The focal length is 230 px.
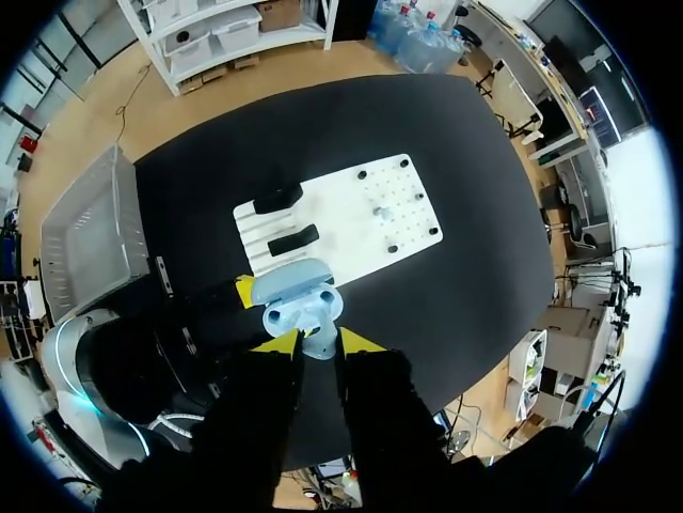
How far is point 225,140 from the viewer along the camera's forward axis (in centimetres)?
31.5

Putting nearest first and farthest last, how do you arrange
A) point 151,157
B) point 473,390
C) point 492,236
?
point 151,157
point 492,236
point 473,390

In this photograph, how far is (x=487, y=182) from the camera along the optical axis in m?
0.37

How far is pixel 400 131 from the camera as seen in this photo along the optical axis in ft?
1.15

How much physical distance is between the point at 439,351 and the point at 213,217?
42.8 centimetres

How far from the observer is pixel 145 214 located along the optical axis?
11.40 inches

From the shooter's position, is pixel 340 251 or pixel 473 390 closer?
pixel 340 251

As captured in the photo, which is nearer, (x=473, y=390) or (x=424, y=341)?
(x=424, y=341)

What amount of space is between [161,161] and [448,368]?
0.64 m

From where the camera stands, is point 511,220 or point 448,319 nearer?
point 448,319

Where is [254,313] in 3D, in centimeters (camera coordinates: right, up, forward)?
(-10.4, -9.1, 30.1)

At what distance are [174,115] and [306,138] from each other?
1.38 metres

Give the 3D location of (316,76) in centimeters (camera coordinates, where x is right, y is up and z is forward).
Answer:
(-7.4, 112.0, 114.8)

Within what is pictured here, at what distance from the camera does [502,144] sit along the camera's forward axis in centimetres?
39.1

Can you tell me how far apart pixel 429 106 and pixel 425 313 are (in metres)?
0.41

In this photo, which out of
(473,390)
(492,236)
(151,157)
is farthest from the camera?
(473,390)

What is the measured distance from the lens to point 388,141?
1.136 feet

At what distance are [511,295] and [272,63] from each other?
1.75m

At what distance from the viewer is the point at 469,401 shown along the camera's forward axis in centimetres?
101.6

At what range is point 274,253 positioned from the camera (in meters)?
0.28

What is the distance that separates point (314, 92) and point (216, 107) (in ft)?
3.77

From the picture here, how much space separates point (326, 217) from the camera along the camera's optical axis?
0.32m

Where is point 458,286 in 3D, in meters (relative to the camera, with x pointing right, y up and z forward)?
(0.226, -0.065, 0.342)
